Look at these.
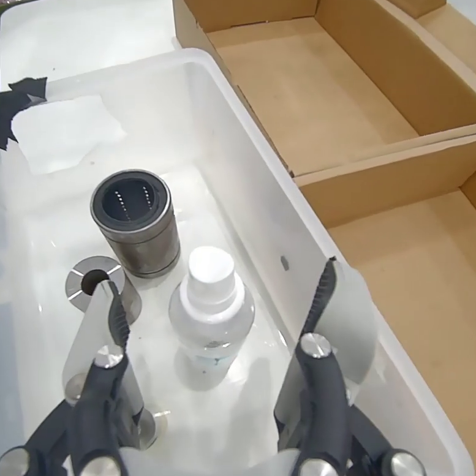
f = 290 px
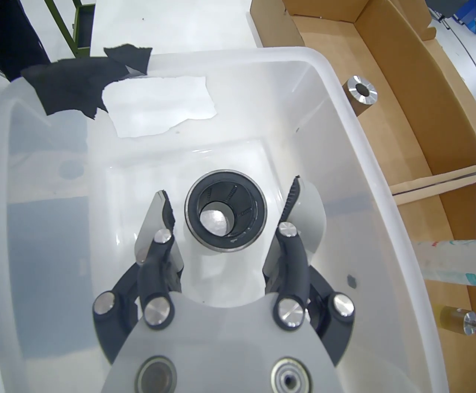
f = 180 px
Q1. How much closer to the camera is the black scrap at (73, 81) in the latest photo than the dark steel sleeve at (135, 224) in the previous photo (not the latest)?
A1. 8.6 cm.

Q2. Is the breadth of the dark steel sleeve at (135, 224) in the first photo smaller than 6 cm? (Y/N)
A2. Y.

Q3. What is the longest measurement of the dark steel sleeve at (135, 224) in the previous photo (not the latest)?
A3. About 7.8 cm.

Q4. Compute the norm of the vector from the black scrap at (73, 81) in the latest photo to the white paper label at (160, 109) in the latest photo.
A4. About 5.0 cm.

